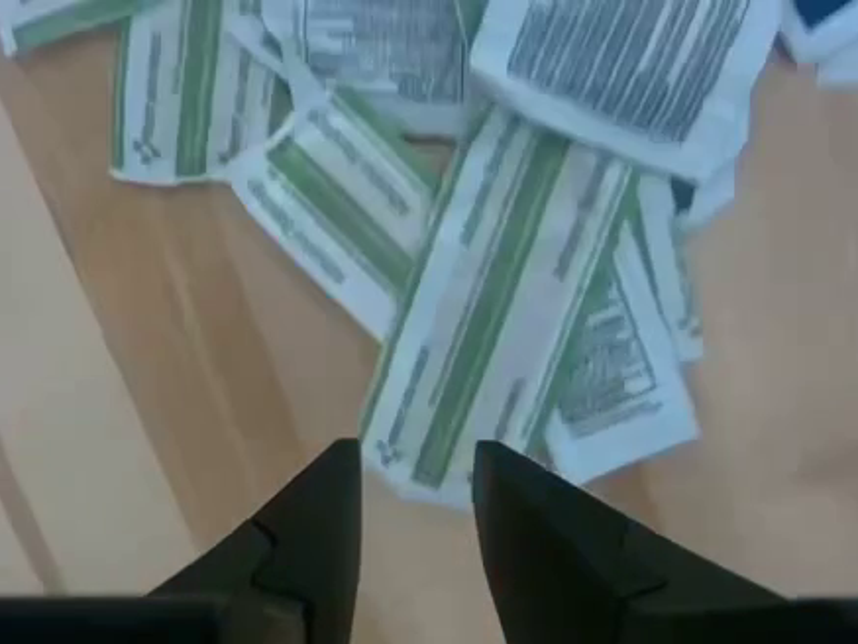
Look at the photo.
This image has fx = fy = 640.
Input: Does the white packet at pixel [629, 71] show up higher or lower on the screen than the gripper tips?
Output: higher
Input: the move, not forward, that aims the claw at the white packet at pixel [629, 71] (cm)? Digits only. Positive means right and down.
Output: (+4.3, -6.4)
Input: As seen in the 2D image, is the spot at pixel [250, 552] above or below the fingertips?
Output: below
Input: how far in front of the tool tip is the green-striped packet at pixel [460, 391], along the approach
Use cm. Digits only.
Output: 3.5
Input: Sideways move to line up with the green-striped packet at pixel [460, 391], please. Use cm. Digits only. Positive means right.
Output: +1.2
